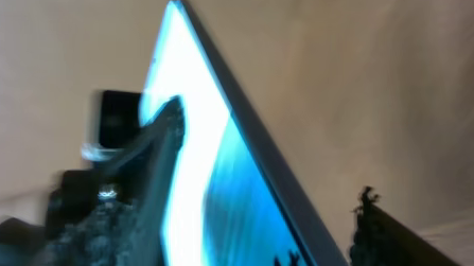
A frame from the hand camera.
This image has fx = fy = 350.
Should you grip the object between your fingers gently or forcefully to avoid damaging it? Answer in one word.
Gently
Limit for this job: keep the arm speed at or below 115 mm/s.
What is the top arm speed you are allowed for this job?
115 mm/s
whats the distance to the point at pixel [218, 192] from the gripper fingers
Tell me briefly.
Close to 0.018 metres.
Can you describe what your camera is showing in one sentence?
A blurry, tilted close-up shows dark gripper parts around a flat object with a bright white-to-blue face and a dark edge, against a plain brownish background.
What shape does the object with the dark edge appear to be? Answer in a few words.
Long, flat and straight-edged
